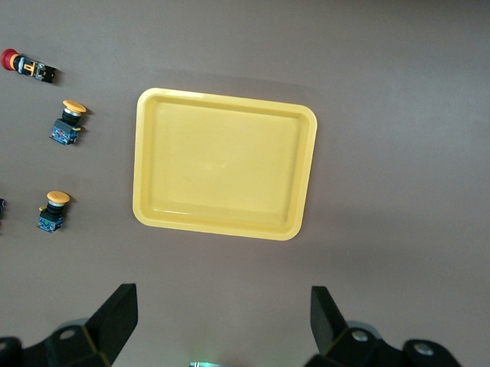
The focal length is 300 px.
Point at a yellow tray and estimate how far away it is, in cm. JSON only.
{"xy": [221, 164], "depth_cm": 59.2}
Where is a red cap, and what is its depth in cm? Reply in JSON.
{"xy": [27, 67], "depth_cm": 52.4}
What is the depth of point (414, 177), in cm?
59.7
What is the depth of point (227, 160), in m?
0.590
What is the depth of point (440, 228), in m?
0.618
